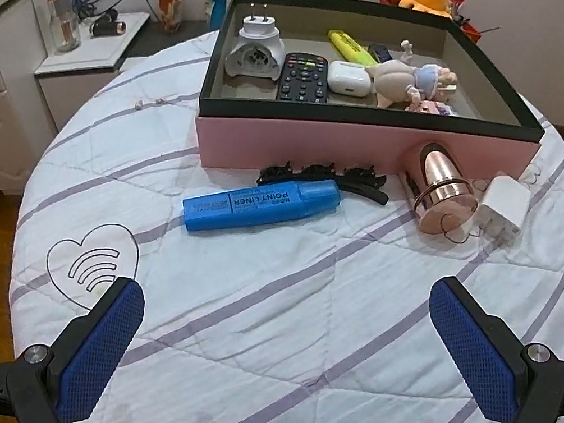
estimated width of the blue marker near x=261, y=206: 26 millimetres
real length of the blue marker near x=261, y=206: 103 millimetres
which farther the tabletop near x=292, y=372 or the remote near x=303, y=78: the remote
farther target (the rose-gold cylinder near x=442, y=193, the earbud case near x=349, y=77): the earbud case
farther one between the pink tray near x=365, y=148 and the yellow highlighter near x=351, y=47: the yellow highlighter
